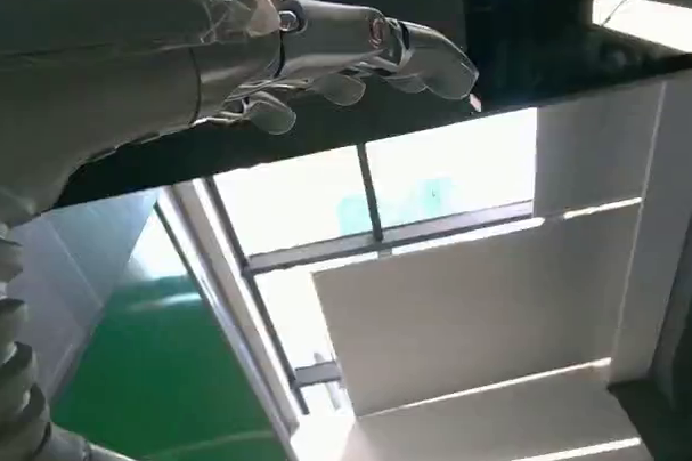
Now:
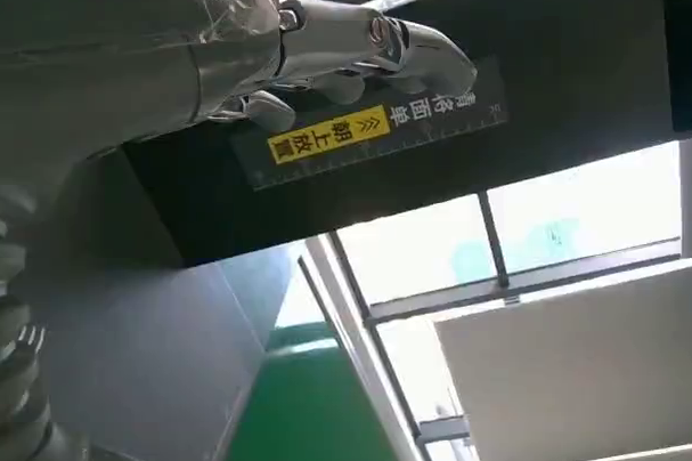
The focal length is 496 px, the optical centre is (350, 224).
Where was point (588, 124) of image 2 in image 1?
[403, 102]
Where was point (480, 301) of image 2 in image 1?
[356, 253]
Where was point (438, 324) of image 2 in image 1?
[315, 275]
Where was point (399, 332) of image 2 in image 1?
[276, 282]
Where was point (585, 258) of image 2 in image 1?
[453, 215]
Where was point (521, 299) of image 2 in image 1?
[393, 252]
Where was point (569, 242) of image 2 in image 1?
[445, 199]
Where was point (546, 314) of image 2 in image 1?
[415, 266]
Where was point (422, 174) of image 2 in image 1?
[251, 137]
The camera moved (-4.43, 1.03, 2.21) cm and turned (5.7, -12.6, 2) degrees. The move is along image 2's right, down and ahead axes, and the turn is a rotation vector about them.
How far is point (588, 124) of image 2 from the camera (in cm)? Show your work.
In image 1: (403, 102)
Lens distortion: small
Corrected for the turn = (403, 102) rotated by (-5.7, 12.6, -2) degrees = (512, 145)
Parallax in x = 512 - 588 = -76 px
Pixels from centre = 512 - 350 = 162 px
Depth = (focal length * move right - pixels from centre * move ahead) / parallax = (496 * (-4.43) - 162 * 2.21) / (-76) = (-2197.28 - 358.02) / (-76) = -2555.3 / (-76) = 33.6 cm
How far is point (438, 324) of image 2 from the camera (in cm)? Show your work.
In image 1: (315, 275)
Lens distortion: small
Corrected for the turn = (315, 275) rotated by (-5.7, 12.6, -2) degrees = (428, 326)
Parallax in x = 428 - 438 = -10 px
Pixels from centre = 428 - 350 = 78 px
Depth = (focal length * move right - pixels from centre * move ahead) / parallax = (496 * (-4.43) - 78 * 2.21) / (-10) = (-2197.28 - 172.38) / (-10) = -2369.66 / (-10) = 237.0 cm
